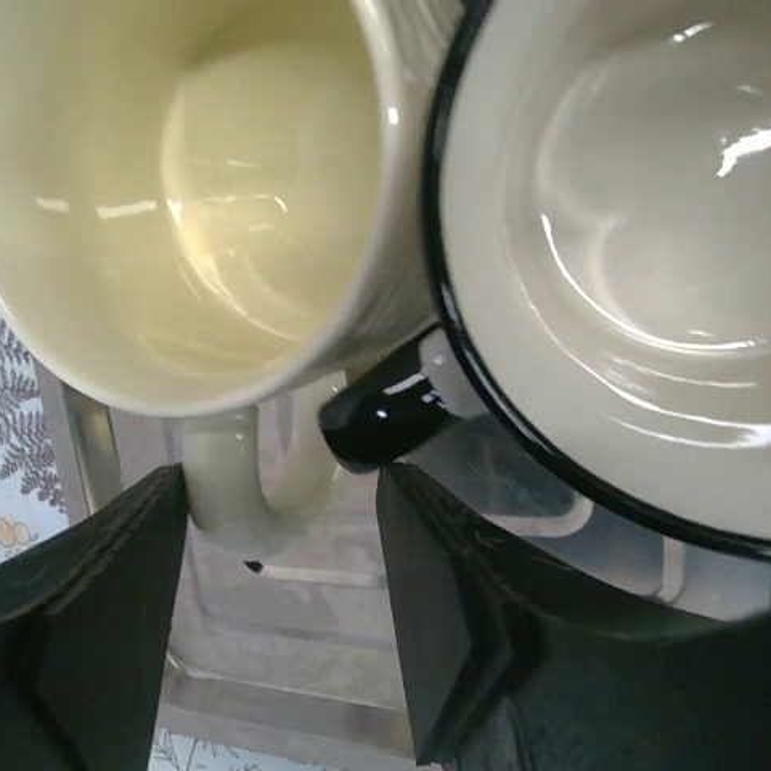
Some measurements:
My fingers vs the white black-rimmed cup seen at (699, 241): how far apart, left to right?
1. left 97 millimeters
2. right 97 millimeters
2

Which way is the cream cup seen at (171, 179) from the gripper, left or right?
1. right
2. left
2

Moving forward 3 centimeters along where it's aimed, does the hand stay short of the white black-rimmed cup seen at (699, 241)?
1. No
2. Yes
2

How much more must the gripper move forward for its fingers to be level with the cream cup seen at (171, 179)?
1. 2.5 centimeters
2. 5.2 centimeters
2

